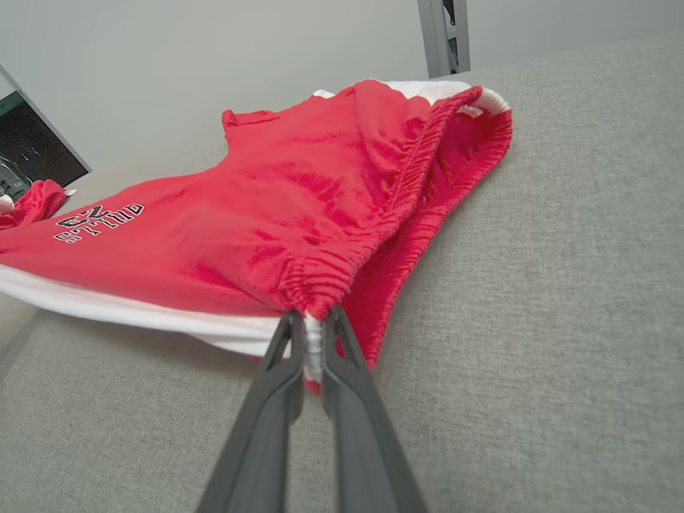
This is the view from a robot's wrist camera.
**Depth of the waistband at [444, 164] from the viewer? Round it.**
The waistband at [444, 164] sits about 19 centimetres away.

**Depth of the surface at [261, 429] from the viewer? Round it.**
The surface at [261, 429] sits about 6 centimetres away.

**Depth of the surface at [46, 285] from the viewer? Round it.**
The surface at [46, 285] sits about 19 centimetres away.

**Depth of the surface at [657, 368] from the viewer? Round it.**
The surface at [657, 368] sits about 12 centimetres away.

